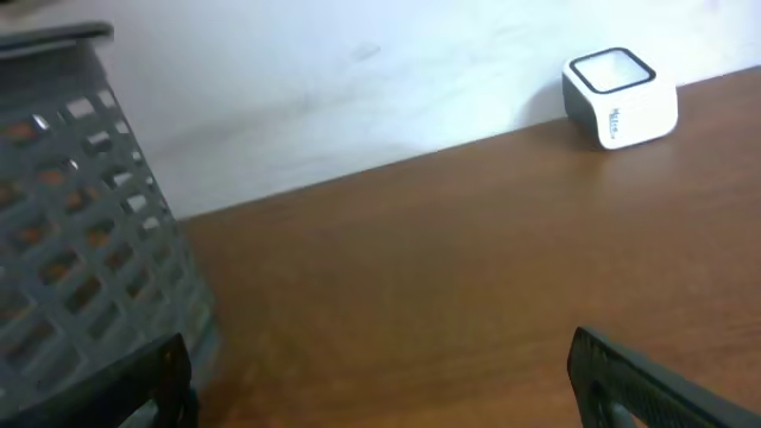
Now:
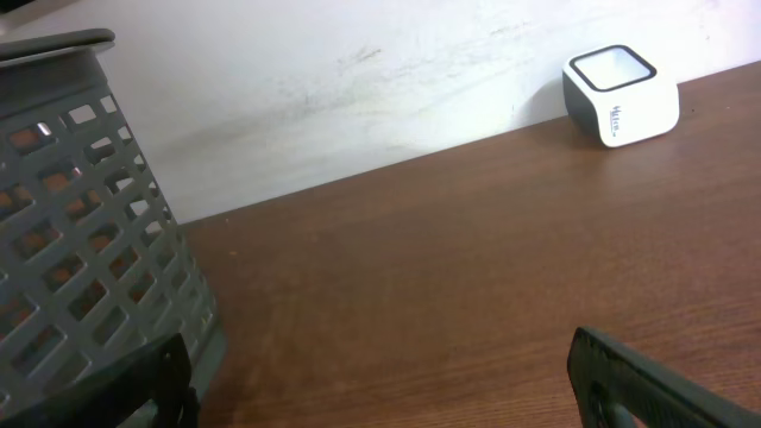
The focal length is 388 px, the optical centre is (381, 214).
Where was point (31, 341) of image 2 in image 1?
[26, 336]
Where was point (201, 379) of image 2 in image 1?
[198, 376]
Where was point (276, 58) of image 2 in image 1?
[276, 55]
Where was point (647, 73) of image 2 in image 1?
[646, 76]
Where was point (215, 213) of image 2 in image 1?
[212, 209]
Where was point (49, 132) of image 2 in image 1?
[46, 125]
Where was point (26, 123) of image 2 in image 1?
[23, 115]
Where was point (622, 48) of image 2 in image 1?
[622, 50]
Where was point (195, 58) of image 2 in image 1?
[194, 54]
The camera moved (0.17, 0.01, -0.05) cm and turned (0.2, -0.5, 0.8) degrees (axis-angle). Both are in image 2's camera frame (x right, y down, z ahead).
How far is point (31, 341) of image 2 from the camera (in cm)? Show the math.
Same point in image 1: (26, 336)
Lens distortion: small
Corrected for the turn = (26, 336) rotated by (-0.2, 0.5, -0.8) degrees = (34, 341)
Disparity in x = 34 − 31 = 3 px, too small to triangulate
Depth by eye ≈ 20.0 cm
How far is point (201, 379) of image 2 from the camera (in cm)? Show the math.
Same point in image 1: (198, 376)
Lens distortion: small
Corrected for the turn = (198, 376) rotated by (-0.2, 0.5, -0.8) degrees = (204, 379)
Disparity in x = 204 − 201 = 3 px, too small to triangulate
Depth by eye ≈ 32.3 cm
